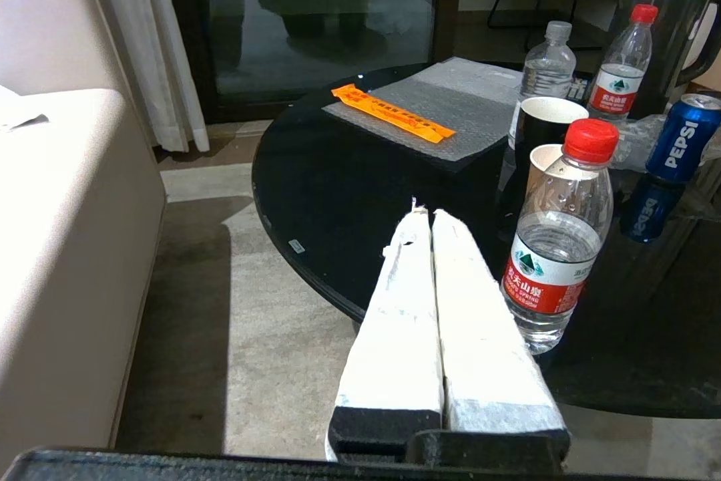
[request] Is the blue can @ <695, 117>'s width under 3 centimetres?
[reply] No.
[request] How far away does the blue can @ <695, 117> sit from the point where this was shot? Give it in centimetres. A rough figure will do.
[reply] 58 centimetres.
